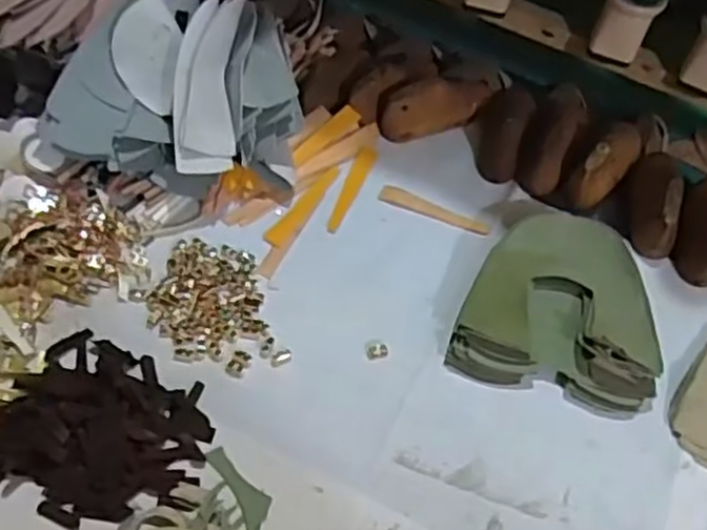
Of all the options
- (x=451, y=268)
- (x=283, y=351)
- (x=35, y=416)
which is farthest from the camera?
(x=451, y=268)

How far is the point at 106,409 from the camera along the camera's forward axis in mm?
579

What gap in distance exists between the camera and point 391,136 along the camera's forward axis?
2.658 feet

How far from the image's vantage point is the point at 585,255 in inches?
27.42

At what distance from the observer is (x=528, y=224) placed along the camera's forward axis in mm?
719

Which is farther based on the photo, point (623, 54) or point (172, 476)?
point (623, 54)

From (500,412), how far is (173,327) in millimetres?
285

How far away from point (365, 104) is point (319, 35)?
14.3 centimetres

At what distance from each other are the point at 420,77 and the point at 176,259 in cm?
33.3

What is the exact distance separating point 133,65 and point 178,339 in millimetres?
266

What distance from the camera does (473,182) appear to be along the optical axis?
0.795 meters

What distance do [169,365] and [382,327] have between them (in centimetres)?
18.4

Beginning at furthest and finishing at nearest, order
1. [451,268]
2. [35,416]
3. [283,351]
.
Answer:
[451,268]
[283,351]
[35,416]

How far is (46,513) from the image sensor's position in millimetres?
554

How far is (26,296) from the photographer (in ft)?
2.169

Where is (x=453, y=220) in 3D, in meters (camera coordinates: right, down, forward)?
(0.099, -0.044, 0.759)

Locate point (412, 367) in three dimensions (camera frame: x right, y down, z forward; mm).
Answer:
(51, 88, 656)

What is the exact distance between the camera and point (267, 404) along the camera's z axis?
2.055 ft

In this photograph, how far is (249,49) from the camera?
0.720m

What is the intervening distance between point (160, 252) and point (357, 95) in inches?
10.32

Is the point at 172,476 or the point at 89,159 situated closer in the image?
the point at 172,476

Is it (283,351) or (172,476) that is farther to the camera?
(283,351)

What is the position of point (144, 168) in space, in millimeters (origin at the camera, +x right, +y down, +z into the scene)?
(-194, -89, 712)
